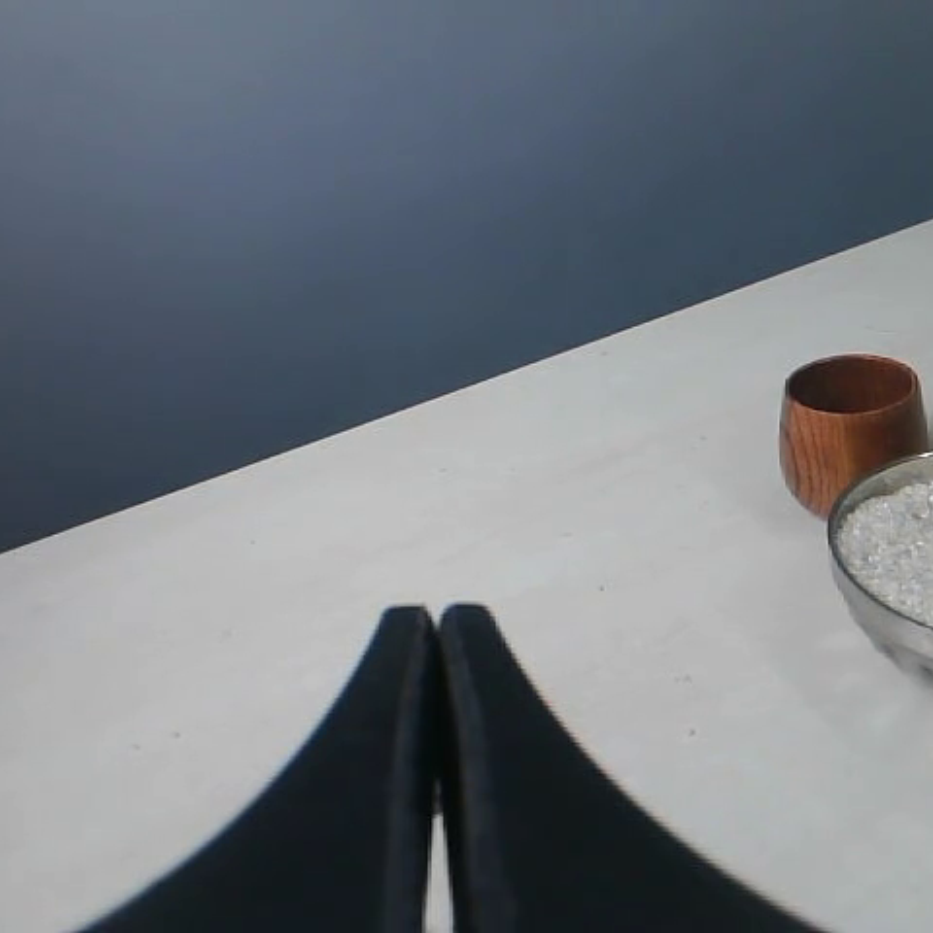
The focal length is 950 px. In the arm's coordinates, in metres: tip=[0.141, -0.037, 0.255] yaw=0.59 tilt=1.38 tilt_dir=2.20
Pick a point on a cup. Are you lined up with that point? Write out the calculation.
Cup: pixel (852, 426)
Where the gripper would land if lowered straight down: below the image
Offset right in the image ≈ 0.185 m
Offset up in the image ≈ 0.347 m
Image right, in the arm's axes = (cos(yaw), sin(yaw)) = (cos(0.59), sin(0.59)) = (0.831, 0.556)
Image up, in the arm's axes = (-sin(yaw), cos(yaw)) = (-0.556, 0.831)
Move = offset right × image right + offset up × image up = 0.185 × (0.831, 0.556) + 0.347 × (-0.556, 0.831) = (-0.039, 0.391) m
Goal = tip + move = (0.141, -0.037) + (-0.039, 0.391) = (0.102, 0.354) m
Length of the move = √((-0.039)² + 0.391²) = 0.393 m
Lined up (within 0.02 m)? 0.393 ≥ 0.02, so no
